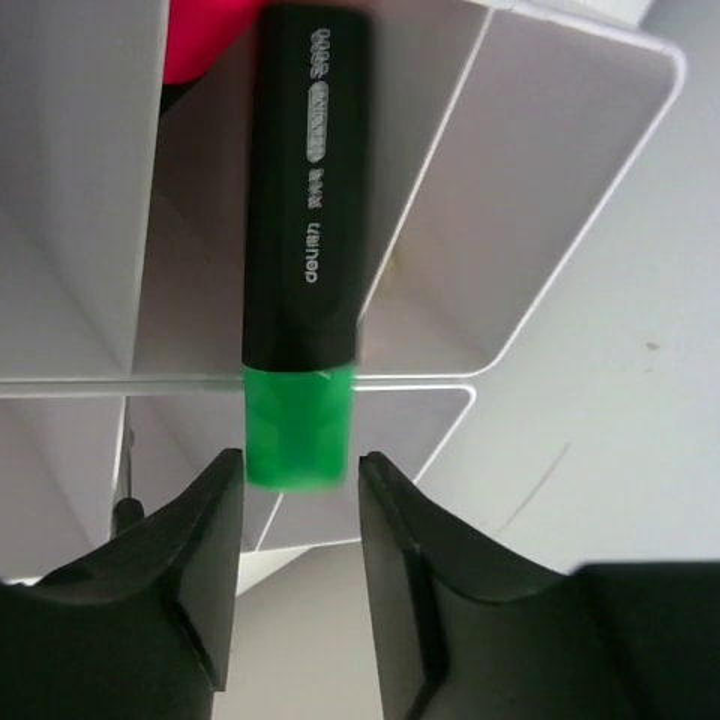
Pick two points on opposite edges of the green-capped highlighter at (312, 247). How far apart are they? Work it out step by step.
Physical size ~ 2.5 cm
Edge pixels: (246, 245), (364, 250)
Apparent size = sqrt((364 - 246)**2 + (250 - 245)**2) = 118 px
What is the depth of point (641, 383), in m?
0.511
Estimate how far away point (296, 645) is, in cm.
74.0
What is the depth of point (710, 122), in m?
0.418
